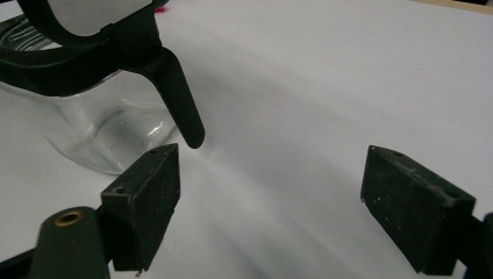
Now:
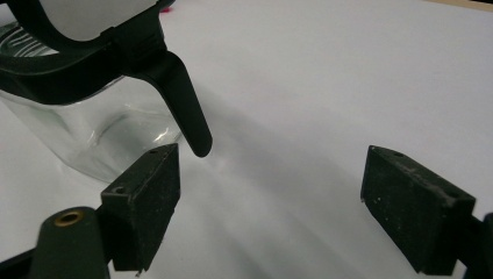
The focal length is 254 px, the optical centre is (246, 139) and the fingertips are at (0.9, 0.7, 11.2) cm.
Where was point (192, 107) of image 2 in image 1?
[186, 102]
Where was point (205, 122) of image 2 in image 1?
[198, 117]
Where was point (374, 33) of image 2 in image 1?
[367, 31]
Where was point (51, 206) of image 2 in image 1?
[49, 197]
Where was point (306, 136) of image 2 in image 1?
[299, 131]
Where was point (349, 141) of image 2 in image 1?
[344, 137]
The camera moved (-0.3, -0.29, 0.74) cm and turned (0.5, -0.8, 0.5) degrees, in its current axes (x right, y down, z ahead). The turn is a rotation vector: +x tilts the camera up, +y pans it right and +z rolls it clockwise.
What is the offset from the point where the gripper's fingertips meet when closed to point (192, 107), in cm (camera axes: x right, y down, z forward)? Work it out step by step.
In image 1: (186, 102)
Lens distortion: small
Corrected for the turn = (186, 102) rotated by (-0.5, 0.8, -0.5) degrees = (189, 105)
Parallax in x = 189 - 192 = -3 px, too small to triangulate
Estimated depth ≈ 12.3 cm
Right of the camera = (x - centre x) × depth / focal length = (192 - 246) × 12.3 / 254 = -2.6 cm
Down from the camera = (y - centre y) × depth / focal length = (107 - 139) × 12.3 / 254 = -1.5 cm
Offset = (right, down, depth) - fingertips = (-2.6, -1.5, 12.3) - (0.9, 0.7, 11.2) = (-3.5, -2.2, 1.1) cm
If I closed now, would that point be between the fingertips? no
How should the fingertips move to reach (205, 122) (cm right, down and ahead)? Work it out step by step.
In image 1: (198, 117)
Lens distortion: small
Corrected for the turn = (198, 117) rotated by (-0.5, 0.8, -0.5) degrees = (202, 120)
Parallax in x = 202 - 205 = -3 px, too small to triangulate
Estimated depth ≈ 13.4 cm
Right of the camera = (x - centre x) × depth / focal length = (205 - 246) × 13.4 / 254 = -2.2 cm
Down from the camera = (y - centre y) × depth / focal length = (122 - 139) × 13.4 / 254 = -0.9 cm
Offset = (right, down, depth) - fingertips = (-2.2, -0.9, 13.4) - (0.9, 0.7, 11.2) = (-3.1, -1.6, 2.2) cm
If I closed now, would that point be between the fingertips? no
